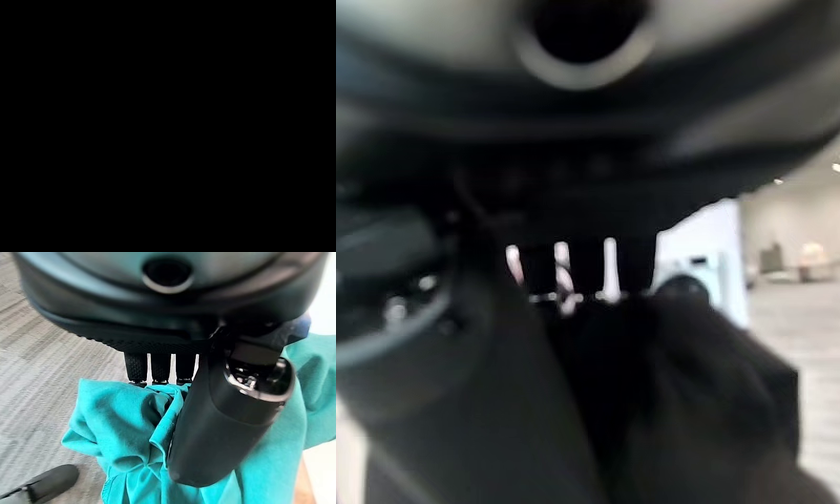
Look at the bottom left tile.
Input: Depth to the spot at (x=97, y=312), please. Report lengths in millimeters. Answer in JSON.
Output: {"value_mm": 51}
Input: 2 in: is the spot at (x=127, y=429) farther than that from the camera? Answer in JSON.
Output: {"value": true}
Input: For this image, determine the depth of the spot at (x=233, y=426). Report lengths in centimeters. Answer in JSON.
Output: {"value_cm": 6.0}
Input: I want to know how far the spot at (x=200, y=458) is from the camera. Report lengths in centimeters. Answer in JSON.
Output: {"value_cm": 7.5}
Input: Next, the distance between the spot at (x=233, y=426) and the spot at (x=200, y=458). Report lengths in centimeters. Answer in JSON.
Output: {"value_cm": 2.6}
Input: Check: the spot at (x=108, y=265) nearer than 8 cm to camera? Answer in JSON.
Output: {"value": true}
